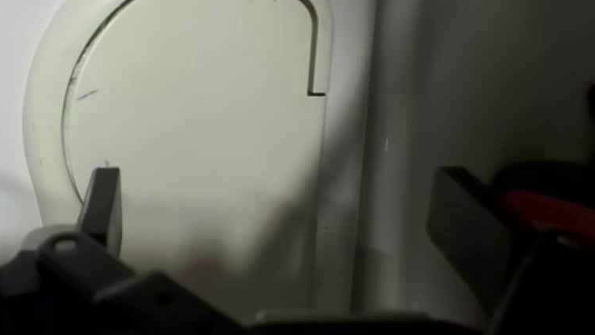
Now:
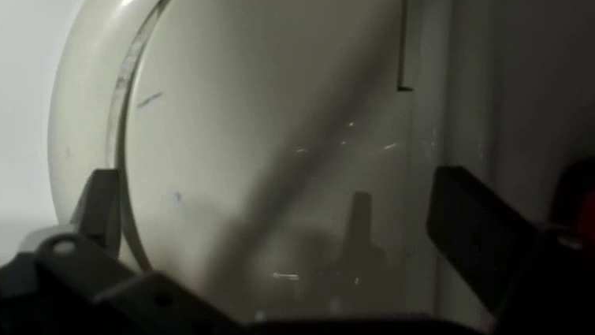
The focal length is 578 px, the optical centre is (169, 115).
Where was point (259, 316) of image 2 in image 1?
on the gripper
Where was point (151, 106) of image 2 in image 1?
[88, 99]
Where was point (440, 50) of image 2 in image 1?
[363, 63]
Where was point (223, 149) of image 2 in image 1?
[149, 132]
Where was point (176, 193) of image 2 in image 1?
[110, 161]
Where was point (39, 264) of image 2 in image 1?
on the gripper
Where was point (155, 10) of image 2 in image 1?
[98, 31]
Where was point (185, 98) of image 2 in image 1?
[120, 93]
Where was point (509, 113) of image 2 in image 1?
[436, 118]
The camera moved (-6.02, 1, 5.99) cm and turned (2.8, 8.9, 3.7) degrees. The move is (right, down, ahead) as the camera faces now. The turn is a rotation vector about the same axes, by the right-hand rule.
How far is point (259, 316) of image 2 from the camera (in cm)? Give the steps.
Same point in image 1: it moves with the camera, so can't triangulate
Estimated depth ≈ 18.7 cm
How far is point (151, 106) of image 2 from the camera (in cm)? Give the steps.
Same point in image 1: (88, 99)
Lens distortion: small
Corrected for the turn = (88, 99) rotated by (-2.8, -8.9, -3.7) degrees = (-6, 136)
Parallax in x = -6 - 151 = -157 px
Pixels from centre = -6 - 169 = -175 px
Depth = (focal length × move right - pixels from centre × move ahead) / parallax = (578 × (-6.02) - (-175) × 5.99) / (-157) = (-3479.56 - (-1048.25)) / (-157) = -2431.31 / (-157) = 15.5 cm
